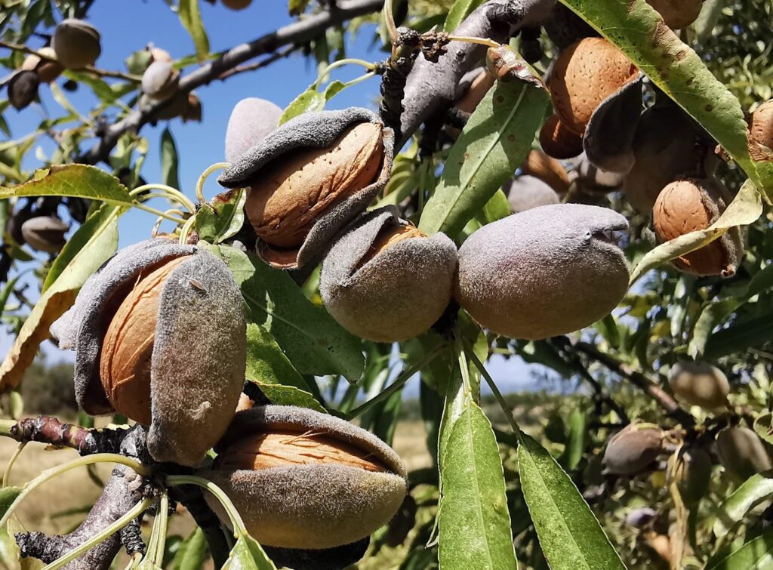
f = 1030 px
Input: Along its longest axis, how long is the cluster of almonds at pixel (x=401, y=257) (centimeters)? Reply in plain English.
Output: Looks like 7.6 cm.
Input: From where the camera stands, is the green stem at pixel (x=395, y=383) or the almond tree branch at pixel (x=639, y=381) closer? Reply in plain English.
Output: It's the green stem.
Input: What is the depth value of the cluster of almonds at pixel (x=401, y=257) (centimeters)? Reply in plain English.
Output: Its depth is about 18.5 cm.
